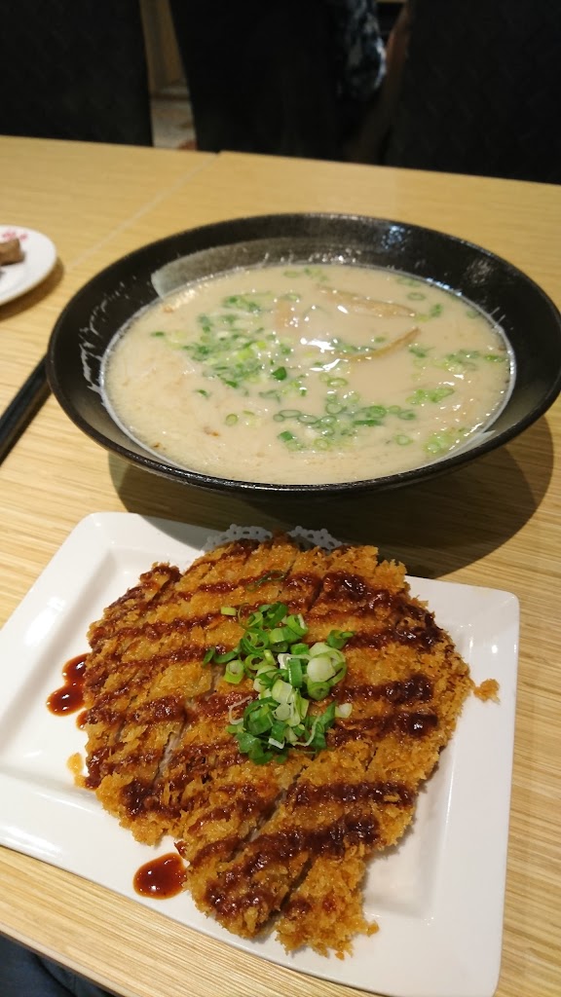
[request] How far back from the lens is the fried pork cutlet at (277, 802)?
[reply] 299 mm
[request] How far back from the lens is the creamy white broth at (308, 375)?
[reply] 470 mm
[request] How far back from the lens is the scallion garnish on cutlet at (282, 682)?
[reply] 316 mm
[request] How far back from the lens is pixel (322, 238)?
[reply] 551 mm
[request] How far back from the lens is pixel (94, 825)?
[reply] 300 mm
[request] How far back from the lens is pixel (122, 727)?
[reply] 324 mm
